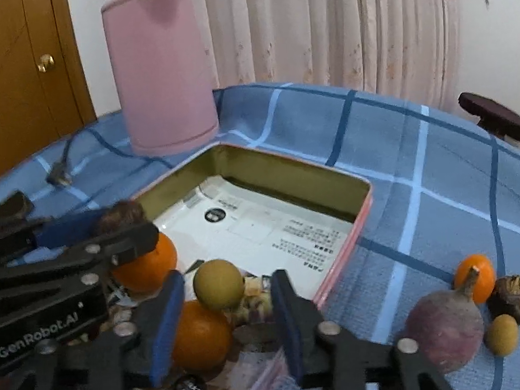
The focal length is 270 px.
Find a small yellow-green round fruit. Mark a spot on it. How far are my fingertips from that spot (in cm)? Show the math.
Where the fingertips would meet: at (227, 284), depth: about 12.9 cm
Small yellow-green round fruit: at (219, 285), depth: about 11.3 cm
Forward = object depth - fingertip depth = 11.3 - 12.9 = -1.6 cm
Right of the fingertips: about -0.4 cm
Down from the fingertips: about -0.4 cm
Straight-line distance = sqrt(forward^2 + right^2 + down^2) = sqrt((-1.6)^2 + (-0.4)^2 + (-0.4)^2) = 1.7 cm
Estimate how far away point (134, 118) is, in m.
0.33
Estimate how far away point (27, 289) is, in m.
0.07
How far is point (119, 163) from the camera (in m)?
0.35
